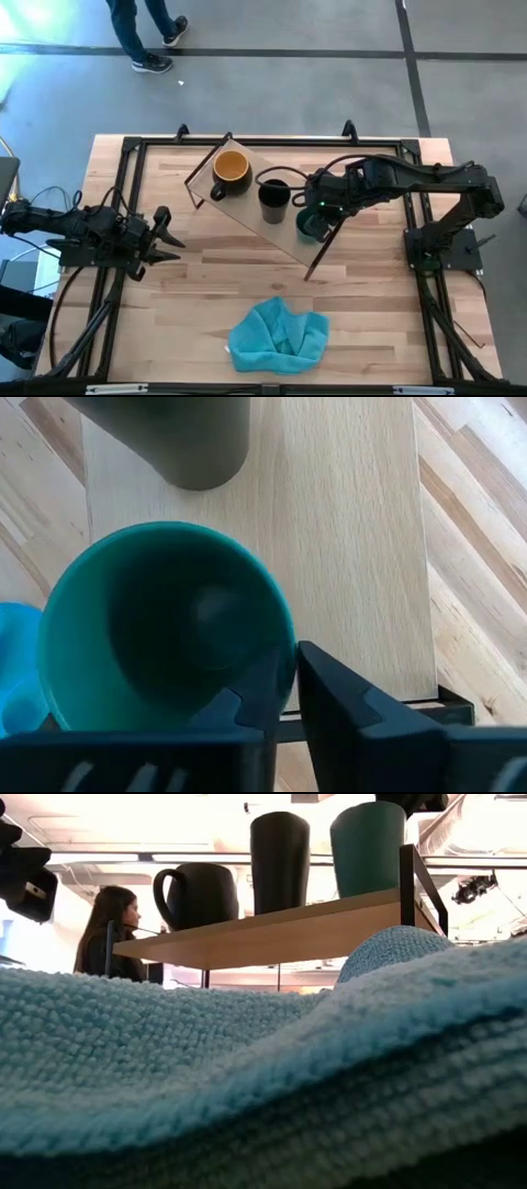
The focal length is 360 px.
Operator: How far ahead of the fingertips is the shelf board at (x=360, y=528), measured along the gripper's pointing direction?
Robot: 11.4 cm.
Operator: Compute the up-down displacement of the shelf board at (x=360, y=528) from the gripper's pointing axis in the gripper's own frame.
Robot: Move 1.9 cm up.
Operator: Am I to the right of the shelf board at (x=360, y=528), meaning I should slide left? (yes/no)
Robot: no
